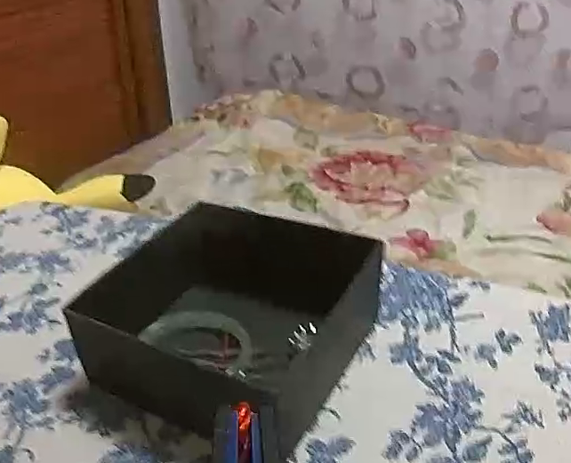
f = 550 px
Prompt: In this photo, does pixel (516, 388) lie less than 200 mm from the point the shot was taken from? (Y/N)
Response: N

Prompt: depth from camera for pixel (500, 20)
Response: It's roughly 1825 mm from the lens.

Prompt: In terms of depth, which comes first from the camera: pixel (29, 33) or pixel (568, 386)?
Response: The closer one is pixel (568, 386).

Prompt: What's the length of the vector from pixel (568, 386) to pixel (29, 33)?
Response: Somewhere around 1181 mm.

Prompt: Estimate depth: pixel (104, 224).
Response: Pixel (104, 224) sits about 459 mm away.

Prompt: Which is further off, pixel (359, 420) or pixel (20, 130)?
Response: I'd go with pixel (20, 130).

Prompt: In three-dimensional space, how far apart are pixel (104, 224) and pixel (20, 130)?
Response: ~782 mm

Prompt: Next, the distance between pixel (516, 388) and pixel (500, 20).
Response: About 1905 mm apart.

